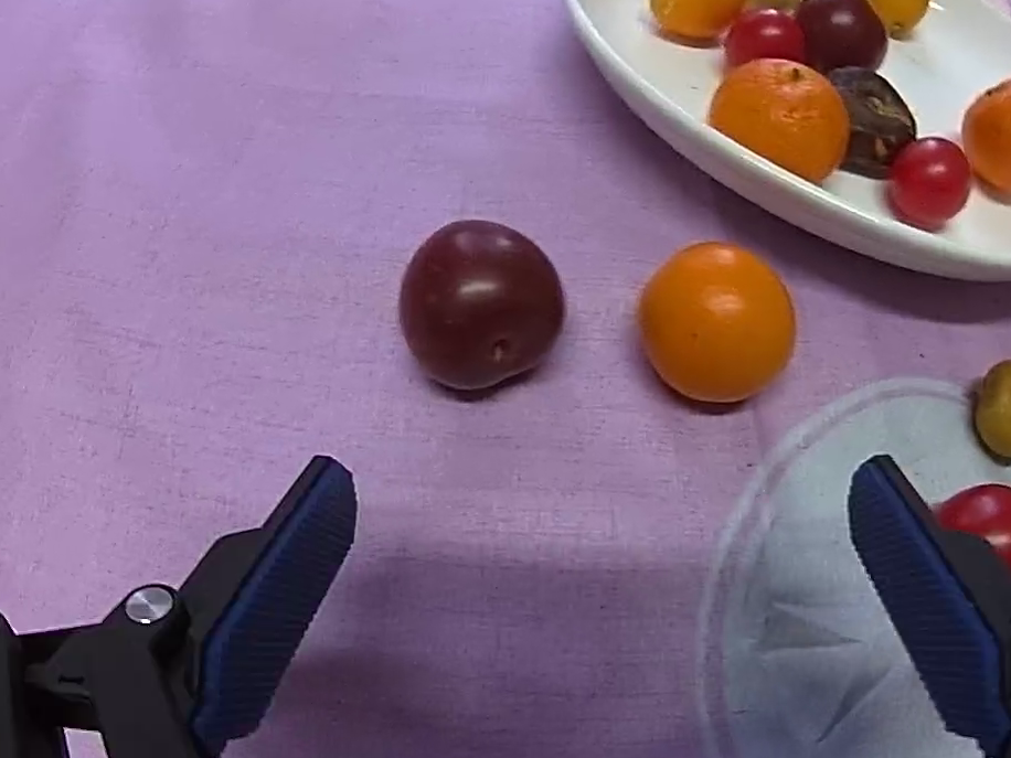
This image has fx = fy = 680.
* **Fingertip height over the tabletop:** 0.024 m
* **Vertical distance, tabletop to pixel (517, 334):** 0.021 m
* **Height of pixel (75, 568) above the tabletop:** 0.000 m
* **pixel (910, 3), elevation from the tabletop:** 0.023 m
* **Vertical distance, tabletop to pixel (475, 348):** 0.020 m
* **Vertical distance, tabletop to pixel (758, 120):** 0.034 m
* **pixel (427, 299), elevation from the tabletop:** 0.027 m
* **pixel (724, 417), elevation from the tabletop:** 0.000 m
